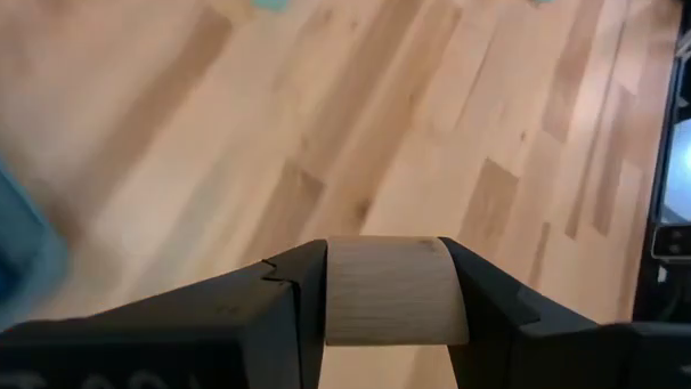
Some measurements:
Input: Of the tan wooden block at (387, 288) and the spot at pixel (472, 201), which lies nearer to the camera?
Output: The tan wooden block at (387, 288), it seems.
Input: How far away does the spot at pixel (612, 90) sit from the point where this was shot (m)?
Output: 0.479 meters or so.
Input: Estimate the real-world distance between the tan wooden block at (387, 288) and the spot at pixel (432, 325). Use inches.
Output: ~0.5 inches
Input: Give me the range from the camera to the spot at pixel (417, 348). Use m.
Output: It's about 0.311 meters away.
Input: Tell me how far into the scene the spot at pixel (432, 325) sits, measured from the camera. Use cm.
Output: Close to 8.1 centimeters.
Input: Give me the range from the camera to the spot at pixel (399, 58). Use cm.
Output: About 36.9 centimeters from the camera.
